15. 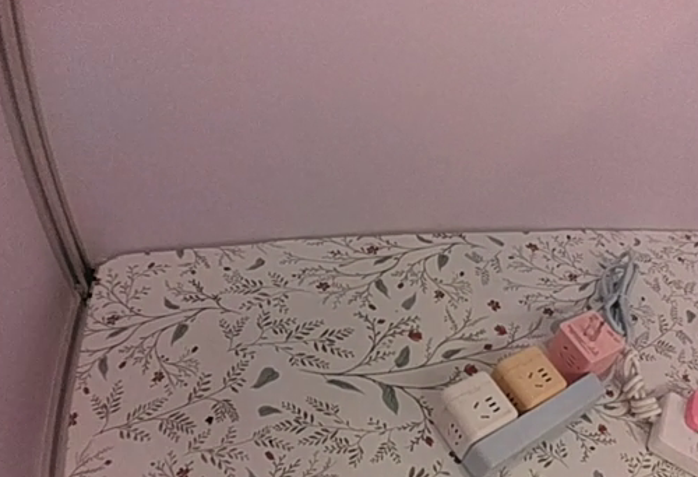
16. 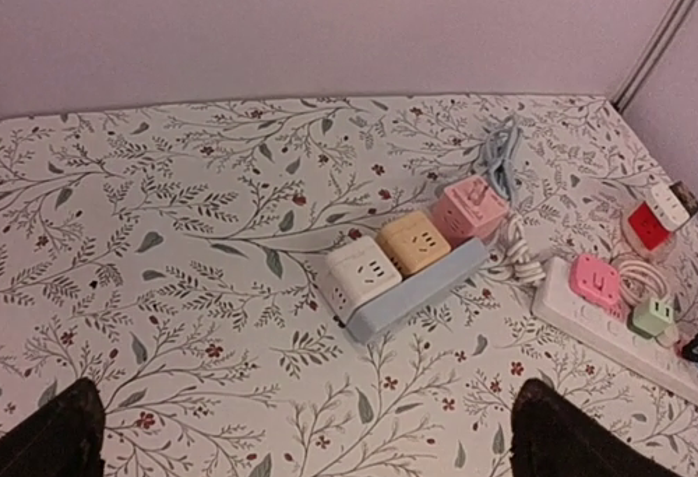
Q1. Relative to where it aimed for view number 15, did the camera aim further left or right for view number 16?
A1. Right.

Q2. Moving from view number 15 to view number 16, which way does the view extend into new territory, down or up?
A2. Down.

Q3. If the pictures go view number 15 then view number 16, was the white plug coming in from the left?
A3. No.

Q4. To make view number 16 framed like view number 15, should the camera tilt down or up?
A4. Up.

